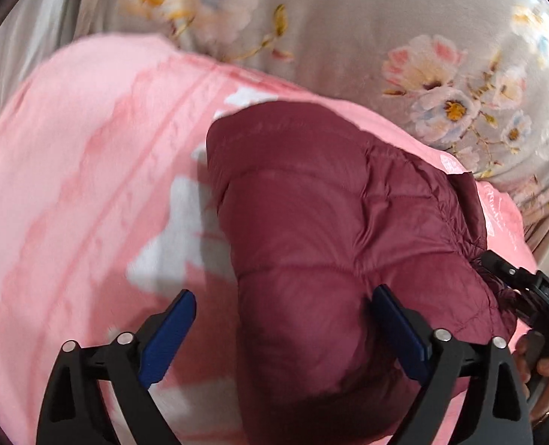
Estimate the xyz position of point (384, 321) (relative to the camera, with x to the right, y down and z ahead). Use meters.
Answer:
(0.049, 0.045, 0.088)

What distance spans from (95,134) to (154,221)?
0.15 meters

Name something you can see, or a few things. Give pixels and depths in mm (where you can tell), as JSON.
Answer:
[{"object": "pink blanket", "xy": [76, 189]}, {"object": "jacket", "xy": [342, 250], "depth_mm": 112}]

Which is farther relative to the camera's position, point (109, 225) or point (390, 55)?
point (390, 55)

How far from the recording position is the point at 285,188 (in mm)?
117

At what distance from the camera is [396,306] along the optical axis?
8.5 cm

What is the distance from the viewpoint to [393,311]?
8.4 cm

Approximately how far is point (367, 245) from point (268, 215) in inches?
2.38

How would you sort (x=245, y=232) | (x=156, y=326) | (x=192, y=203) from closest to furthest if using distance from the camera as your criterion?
(x=156, y=326), (x=245, y=232), (x=192, y=203)

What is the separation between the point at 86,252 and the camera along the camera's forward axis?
0.14 metres

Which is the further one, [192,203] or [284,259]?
[192,203]

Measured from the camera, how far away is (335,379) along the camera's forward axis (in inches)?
2.98

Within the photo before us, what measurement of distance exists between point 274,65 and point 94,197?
0.42m

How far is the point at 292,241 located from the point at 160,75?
0.33 metres

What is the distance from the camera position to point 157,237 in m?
0.17

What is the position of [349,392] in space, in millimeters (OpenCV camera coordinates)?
(30, 71, 73)

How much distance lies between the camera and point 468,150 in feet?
1.71

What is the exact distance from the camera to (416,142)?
1.633 ft
